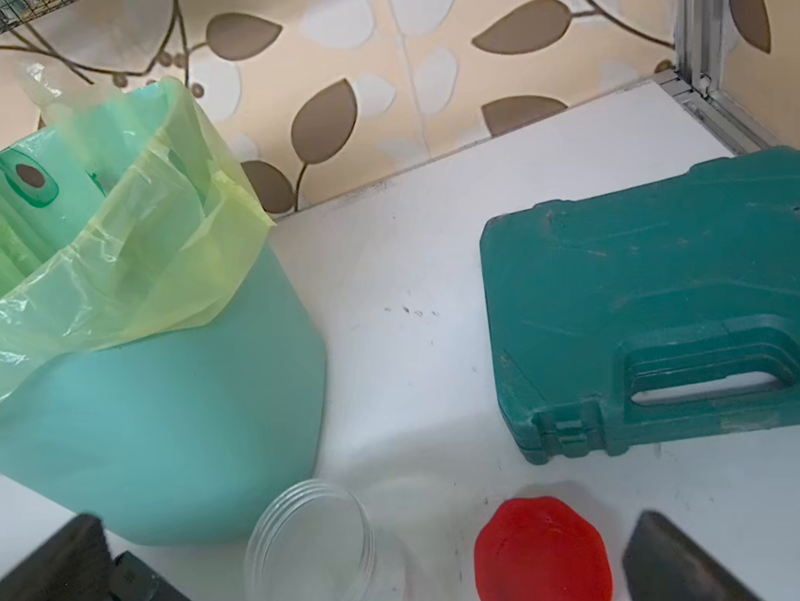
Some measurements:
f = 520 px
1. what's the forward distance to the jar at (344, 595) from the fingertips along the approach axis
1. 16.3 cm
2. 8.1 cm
2
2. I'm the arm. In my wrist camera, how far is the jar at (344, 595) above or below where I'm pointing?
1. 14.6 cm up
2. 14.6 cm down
2
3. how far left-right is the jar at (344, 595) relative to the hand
0.8 cm to the left
